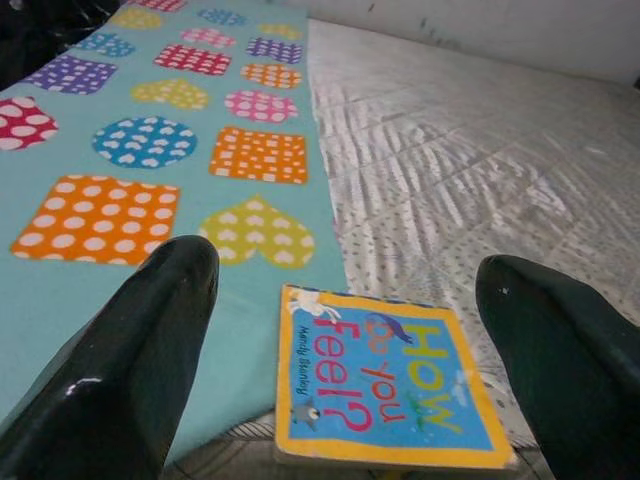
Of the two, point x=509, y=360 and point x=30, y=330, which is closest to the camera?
Point x=509, y=360, it seems.
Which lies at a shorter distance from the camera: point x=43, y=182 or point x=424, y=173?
Point x=43, y=182 is nearer the lens.
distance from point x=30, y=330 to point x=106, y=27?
My estimate is 75.0 centimetres.
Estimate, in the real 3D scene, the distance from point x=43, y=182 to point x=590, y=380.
52.2 centimetres or so.
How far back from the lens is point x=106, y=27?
Its depth is about 82.6 centimetres.
